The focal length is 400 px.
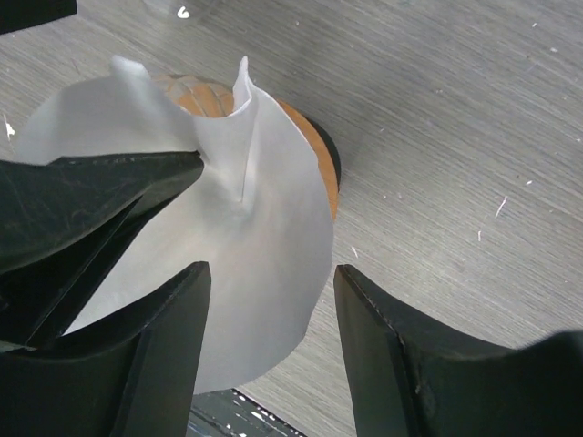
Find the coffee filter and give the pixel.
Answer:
(260, 209)

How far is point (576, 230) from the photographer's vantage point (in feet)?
0.965

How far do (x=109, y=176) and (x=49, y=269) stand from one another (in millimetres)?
30

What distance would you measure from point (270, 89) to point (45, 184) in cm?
25.8

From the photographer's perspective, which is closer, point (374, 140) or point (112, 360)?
point (112, 360)

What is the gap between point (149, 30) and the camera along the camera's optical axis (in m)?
0.318

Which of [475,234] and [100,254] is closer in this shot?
[100,254]

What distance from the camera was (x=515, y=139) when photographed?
0.949ft

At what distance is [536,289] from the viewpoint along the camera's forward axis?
0.307 metres

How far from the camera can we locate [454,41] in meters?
0.284

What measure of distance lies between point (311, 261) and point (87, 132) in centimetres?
8.6

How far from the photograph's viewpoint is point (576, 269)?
29.9 cm

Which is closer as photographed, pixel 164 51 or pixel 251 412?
pixel 164 51

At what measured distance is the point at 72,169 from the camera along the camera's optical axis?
0.083 metres

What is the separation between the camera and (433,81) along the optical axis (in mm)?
291

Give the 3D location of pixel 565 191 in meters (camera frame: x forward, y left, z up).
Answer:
(0.290, -0.198, 0.019)

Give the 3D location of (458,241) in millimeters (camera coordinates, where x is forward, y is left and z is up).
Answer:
(310, -130, -18)

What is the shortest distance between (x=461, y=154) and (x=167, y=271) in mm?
231
